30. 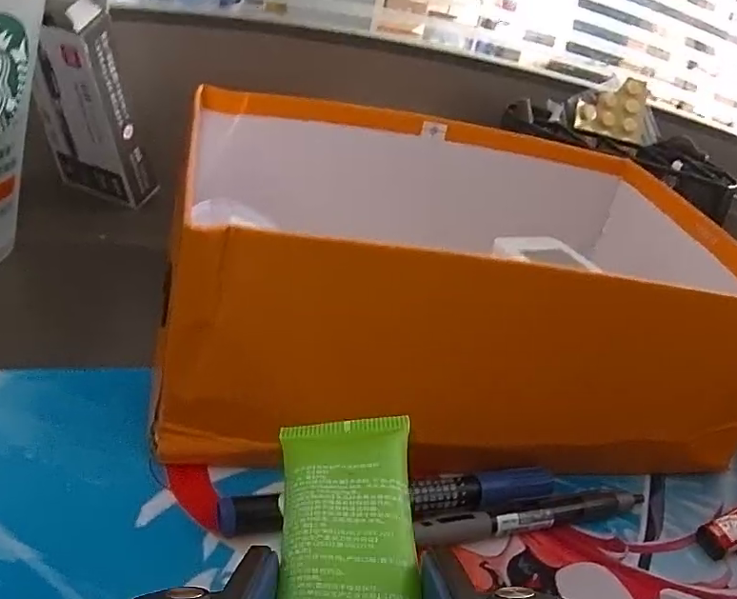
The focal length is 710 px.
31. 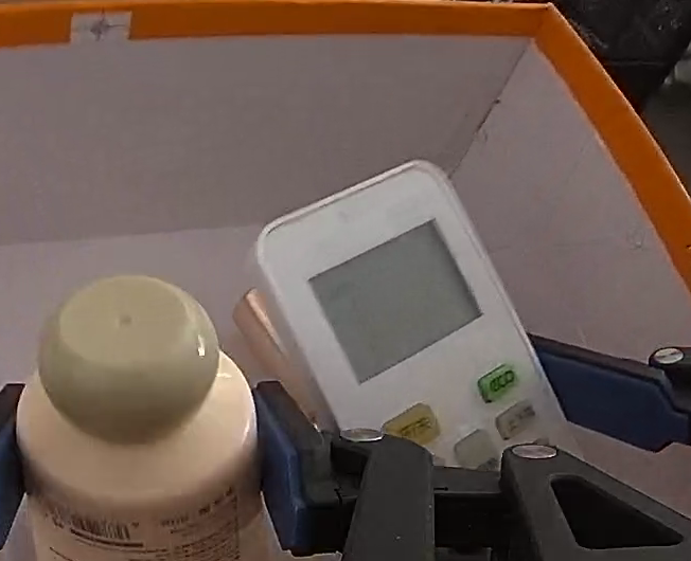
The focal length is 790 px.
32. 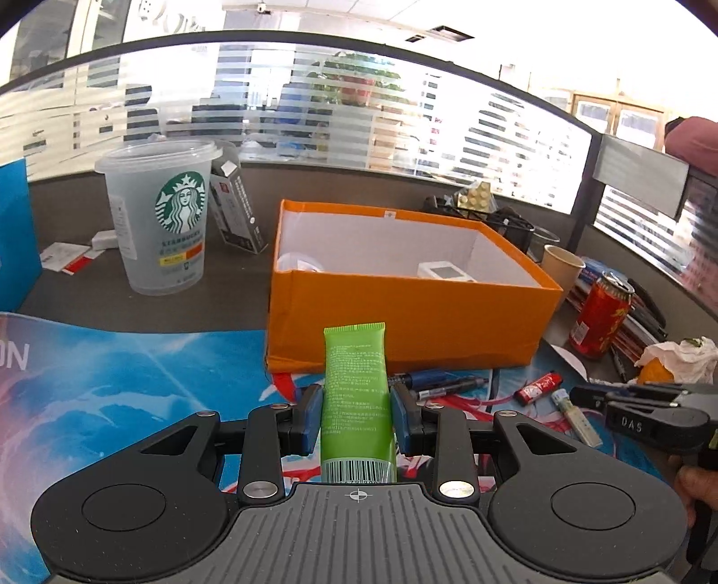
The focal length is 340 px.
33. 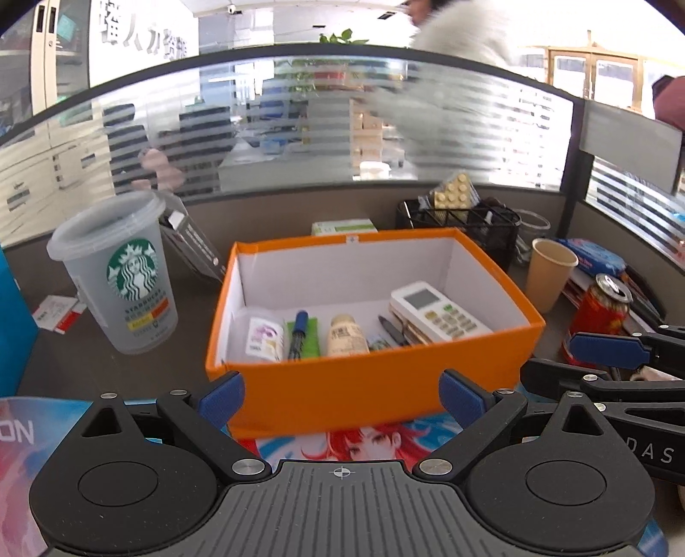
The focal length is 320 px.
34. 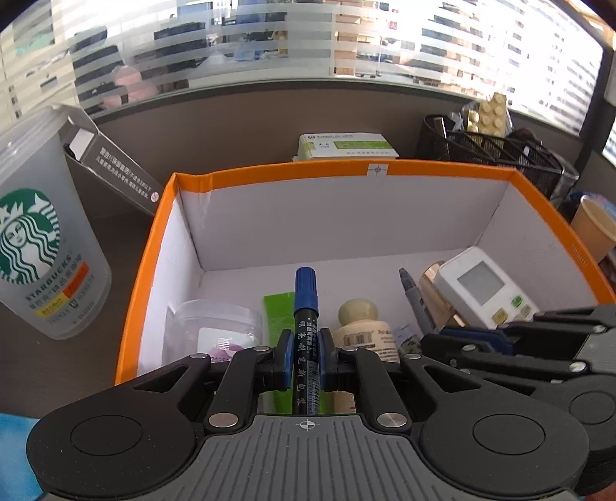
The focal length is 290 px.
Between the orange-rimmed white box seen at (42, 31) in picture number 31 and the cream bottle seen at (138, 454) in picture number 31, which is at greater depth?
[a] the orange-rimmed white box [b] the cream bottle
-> a
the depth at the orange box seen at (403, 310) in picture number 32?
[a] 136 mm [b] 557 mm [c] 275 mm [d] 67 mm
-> c
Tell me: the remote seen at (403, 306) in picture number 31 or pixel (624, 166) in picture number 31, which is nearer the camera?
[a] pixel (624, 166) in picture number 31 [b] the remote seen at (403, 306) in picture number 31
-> b
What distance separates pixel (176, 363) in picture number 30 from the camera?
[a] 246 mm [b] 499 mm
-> a
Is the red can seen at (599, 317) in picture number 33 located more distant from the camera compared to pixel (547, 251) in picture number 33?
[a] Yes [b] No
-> b
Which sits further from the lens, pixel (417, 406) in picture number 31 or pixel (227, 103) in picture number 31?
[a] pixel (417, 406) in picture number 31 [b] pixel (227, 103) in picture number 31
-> b
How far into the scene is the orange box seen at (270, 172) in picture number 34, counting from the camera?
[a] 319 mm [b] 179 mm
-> b
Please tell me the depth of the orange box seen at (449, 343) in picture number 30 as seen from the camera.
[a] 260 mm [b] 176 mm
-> a
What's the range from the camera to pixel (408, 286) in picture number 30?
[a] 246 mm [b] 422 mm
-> a
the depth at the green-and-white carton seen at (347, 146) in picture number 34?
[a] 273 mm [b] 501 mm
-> a
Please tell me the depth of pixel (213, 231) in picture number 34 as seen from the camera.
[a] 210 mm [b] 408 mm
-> a
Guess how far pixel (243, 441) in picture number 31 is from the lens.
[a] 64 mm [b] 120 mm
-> b
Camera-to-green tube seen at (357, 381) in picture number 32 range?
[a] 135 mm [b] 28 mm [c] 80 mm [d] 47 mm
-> a
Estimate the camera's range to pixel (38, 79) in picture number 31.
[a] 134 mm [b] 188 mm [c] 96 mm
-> b
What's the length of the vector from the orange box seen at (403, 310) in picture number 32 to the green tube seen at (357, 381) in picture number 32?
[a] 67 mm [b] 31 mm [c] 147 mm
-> c
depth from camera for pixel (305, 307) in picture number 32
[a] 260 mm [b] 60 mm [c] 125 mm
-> a
